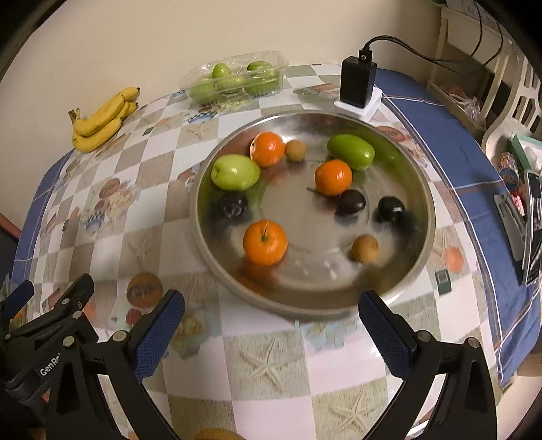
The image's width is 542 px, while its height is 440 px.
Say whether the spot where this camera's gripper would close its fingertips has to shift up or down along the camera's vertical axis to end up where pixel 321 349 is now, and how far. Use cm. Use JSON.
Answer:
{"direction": "down", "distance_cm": 5.7}

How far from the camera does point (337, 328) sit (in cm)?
15.1

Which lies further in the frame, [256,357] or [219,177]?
[219,177]

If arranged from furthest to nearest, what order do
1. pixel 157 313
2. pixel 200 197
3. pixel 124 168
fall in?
pixel 124 168 > pixel 200 197 > pixel 157 313

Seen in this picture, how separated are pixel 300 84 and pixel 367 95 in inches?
6.38

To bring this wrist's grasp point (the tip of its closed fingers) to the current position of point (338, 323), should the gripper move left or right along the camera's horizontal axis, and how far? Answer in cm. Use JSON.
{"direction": "right", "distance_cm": 5.5}

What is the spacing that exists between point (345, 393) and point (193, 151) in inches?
12.72

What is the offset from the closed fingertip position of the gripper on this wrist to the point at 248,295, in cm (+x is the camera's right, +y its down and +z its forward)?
(-1.6, 0.7, 1.1)

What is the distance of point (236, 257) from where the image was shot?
18.0 cm

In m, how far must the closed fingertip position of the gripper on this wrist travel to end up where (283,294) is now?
0.029

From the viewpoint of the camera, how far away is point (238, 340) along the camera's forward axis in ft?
0.512

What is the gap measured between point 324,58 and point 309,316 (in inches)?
20.47

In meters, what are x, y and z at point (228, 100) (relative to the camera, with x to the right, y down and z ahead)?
(-0.073, -0.234, 0.308)

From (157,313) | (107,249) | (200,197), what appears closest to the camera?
(157,313)

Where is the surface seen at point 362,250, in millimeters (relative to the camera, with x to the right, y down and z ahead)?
(75, 14, 157)

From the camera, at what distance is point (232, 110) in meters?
0.291

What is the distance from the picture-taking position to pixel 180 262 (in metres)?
0.193

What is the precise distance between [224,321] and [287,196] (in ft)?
0.441

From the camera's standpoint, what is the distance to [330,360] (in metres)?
0.140

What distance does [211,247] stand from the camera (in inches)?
6.46

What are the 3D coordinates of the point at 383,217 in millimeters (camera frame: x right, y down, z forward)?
(108, -15, 177)

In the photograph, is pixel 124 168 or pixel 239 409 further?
pixel 124 168

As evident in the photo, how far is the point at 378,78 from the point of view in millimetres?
326

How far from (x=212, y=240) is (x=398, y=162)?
8.20 inches

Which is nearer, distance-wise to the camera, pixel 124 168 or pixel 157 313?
pixel 157 313

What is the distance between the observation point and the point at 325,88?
0.985 feet

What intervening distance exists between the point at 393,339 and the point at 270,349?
4.37 inches
